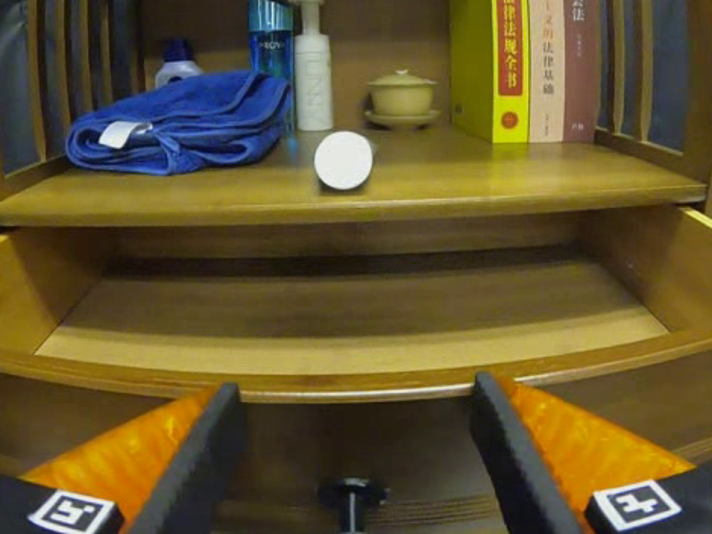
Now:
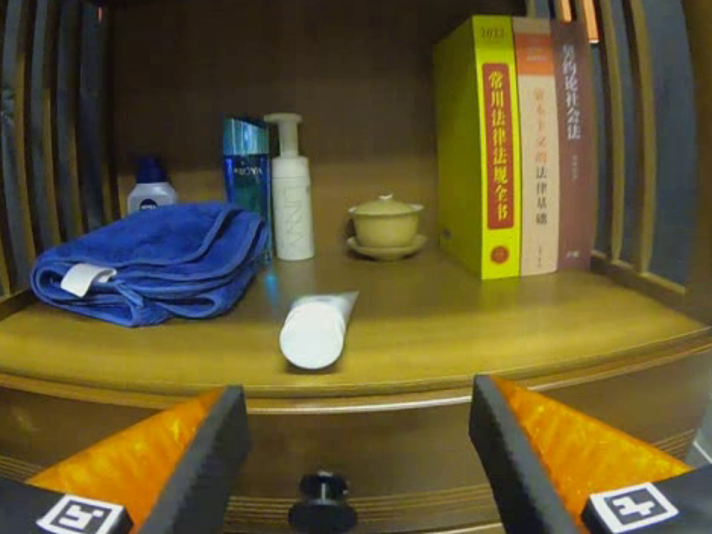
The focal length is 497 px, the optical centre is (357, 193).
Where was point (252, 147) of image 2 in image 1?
[277, 24]
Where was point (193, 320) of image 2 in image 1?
[225, 167]
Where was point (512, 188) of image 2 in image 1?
[521, 60]
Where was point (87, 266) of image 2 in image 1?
[124, 122]
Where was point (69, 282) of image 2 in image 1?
[107, 137]
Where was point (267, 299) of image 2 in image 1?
[291, 155]
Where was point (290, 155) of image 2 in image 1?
[312, 33]
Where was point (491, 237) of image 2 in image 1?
[501, 103]
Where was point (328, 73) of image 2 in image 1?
out of view
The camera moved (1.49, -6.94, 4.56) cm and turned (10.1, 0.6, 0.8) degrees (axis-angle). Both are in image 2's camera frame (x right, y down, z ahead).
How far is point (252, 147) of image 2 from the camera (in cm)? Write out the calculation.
Match in image 1: (277, 24)
Lens distortion: too large to triangulate
Depth: about 57.8 cm
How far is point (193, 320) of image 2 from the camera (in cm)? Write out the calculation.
Match in image 1: (225, 167)
Lens distortion: too large to triangulate
Depth: about 39.7 cm
